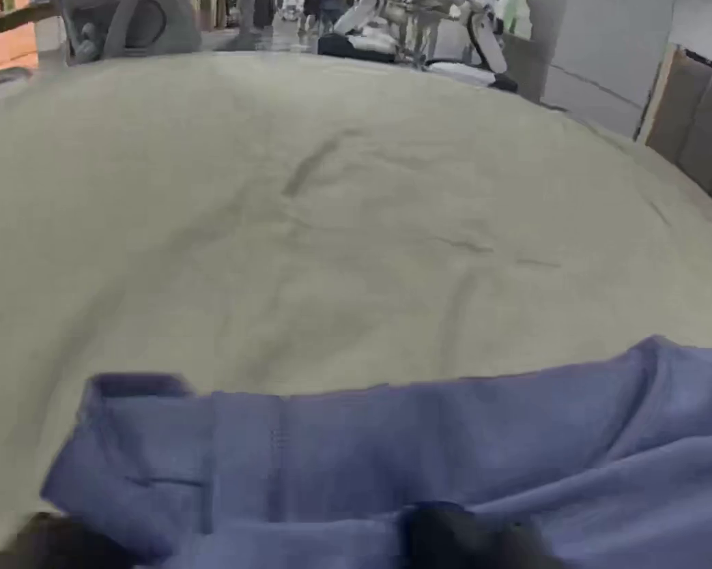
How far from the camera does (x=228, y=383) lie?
0.410ft

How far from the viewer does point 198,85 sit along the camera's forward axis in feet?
1.540

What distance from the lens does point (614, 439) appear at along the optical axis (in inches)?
6.36

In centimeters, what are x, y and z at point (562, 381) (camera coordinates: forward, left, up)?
(17.9, -10.7, -4.5)

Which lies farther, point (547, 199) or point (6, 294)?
point (547, 199)

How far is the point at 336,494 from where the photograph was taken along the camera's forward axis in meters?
0.123

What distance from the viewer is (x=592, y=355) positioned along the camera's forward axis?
17.4 cm

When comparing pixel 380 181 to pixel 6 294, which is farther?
pixel 380 181

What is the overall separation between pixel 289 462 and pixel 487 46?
10.212 ft

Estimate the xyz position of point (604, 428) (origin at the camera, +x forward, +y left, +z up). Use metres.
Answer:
(0.162, -0.127, -0.065)

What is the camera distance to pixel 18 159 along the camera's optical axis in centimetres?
25.6

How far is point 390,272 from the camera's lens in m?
0.189

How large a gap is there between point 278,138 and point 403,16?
12.665 feet

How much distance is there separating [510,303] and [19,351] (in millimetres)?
225

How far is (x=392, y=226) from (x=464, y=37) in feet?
11.646

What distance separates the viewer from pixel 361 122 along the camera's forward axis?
38.8cm

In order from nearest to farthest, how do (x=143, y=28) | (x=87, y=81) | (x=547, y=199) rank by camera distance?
(x=547, y=199) → (x=87, y=81) → (x=143, y=28)

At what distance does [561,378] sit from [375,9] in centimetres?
370.7

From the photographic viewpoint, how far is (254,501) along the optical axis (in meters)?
0.113

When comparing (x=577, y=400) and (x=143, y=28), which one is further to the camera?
(x=143, y=28)

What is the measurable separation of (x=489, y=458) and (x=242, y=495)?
0.096 meters

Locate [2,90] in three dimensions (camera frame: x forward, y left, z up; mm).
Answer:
(567, 763, 495)

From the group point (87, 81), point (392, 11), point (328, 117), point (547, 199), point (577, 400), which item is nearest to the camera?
point (577, 400)
